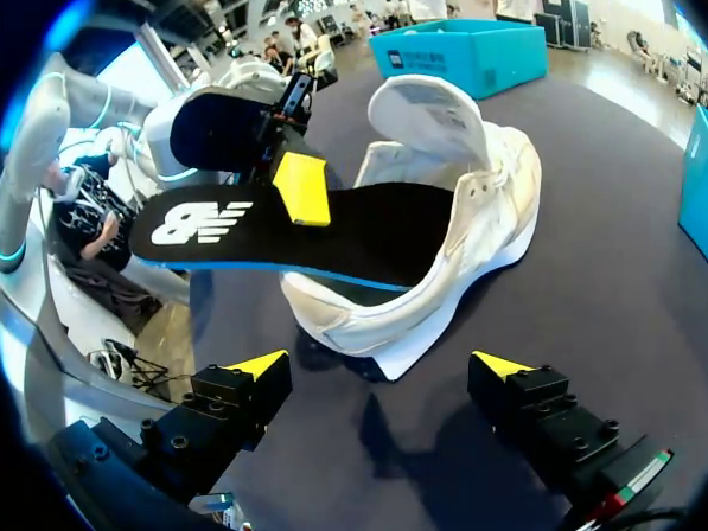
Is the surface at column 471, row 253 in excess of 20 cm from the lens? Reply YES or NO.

NO

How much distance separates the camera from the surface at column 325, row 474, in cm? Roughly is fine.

16

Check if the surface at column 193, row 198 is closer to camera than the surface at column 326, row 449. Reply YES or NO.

YES

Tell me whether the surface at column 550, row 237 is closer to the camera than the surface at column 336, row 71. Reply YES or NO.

YES

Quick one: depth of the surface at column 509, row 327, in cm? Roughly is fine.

17

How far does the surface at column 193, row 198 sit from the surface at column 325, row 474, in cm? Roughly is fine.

23

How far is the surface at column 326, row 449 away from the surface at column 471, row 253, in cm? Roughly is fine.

20

